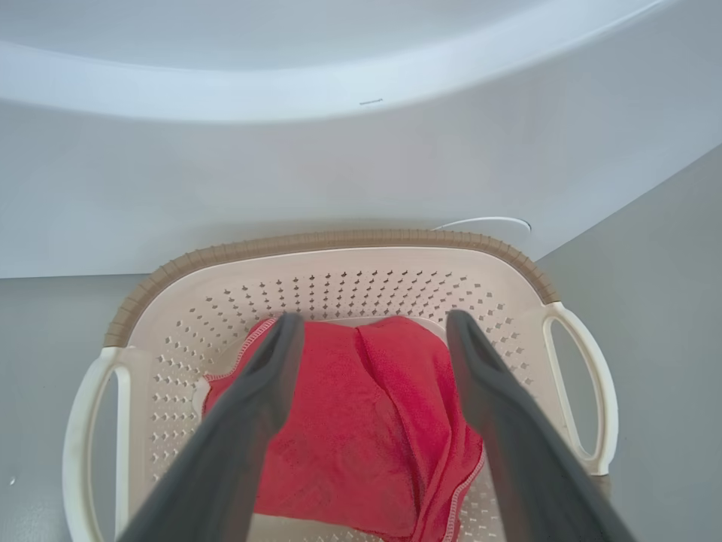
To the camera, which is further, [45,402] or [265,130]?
[45,402]

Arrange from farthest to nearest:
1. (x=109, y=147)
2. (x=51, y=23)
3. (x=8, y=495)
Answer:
(x=8, y=495) > (x=109, y=147) > (x=51, y=23)

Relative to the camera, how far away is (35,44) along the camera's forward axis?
0.150 m

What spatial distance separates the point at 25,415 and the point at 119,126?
0.282 m

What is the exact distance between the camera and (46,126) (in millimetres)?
172

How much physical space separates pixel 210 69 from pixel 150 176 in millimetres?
80

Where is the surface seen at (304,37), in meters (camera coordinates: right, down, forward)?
(-0.024, -0.101, 0.162)

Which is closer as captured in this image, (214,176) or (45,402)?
(214,176)

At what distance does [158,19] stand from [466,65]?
0.132 m

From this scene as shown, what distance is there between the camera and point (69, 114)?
0.545 feet

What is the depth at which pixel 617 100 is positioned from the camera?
19.9 cm

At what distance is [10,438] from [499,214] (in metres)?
0.453

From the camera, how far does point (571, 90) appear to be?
189 millimetres

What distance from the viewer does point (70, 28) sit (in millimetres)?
148

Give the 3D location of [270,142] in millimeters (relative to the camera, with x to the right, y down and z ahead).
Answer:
(-48, -69, 202)

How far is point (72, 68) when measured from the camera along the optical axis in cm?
15.9

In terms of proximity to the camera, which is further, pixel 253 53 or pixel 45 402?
pixel 45 402

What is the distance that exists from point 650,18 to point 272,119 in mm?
175

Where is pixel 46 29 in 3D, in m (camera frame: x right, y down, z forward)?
(-0.125, -0.096, 0.146)

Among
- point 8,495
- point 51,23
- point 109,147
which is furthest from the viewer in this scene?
point 8,495

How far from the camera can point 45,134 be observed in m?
0.176

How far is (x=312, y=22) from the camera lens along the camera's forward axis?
15.8 cm

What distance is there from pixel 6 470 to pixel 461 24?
44.4 centimetres
